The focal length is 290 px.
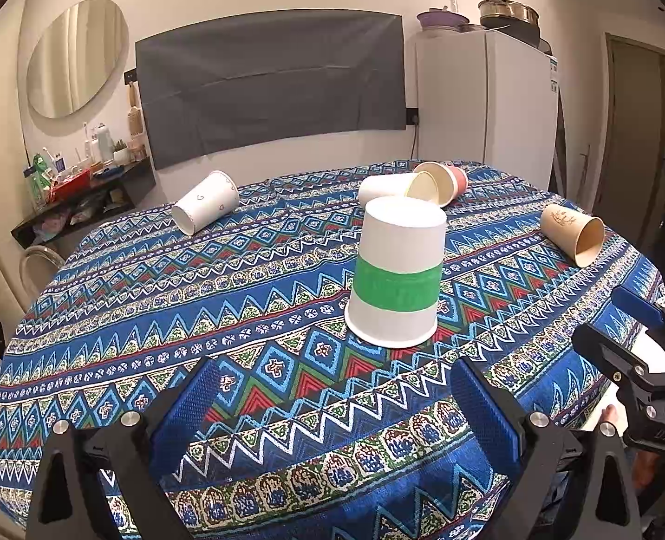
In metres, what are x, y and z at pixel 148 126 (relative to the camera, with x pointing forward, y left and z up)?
(0.889, 0.752, 0.598)

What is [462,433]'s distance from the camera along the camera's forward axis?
136 millimetres

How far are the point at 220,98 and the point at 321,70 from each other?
431 mm

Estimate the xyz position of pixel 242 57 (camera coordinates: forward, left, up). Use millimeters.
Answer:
(870, 359, 853)

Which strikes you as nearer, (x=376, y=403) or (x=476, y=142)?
(x=376, y=403)

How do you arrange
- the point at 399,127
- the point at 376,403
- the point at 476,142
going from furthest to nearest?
the point at 399,127 > the point at 476,142 > the point at 376,403

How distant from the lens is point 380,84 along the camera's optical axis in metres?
1.094

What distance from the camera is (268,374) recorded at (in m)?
0.185

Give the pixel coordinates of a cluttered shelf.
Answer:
(84,184)

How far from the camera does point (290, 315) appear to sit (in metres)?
0.236

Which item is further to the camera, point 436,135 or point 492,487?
point 436,135

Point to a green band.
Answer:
(397,273)

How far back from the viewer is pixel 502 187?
520mm

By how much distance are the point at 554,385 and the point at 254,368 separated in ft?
0.716

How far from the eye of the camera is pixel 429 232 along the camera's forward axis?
0.160 m

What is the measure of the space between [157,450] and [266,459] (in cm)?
9.6

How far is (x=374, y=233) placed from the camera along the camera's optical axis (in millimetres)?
171

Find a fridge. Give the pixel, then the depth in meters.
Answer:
[487,105], 0.796 meters

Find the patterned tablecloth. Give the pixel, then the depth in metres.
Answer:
(288, 393), 0.173 metres

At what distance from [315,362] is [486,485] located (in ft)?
0.460

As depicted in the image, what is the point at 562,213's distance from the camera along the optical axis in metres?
0.284
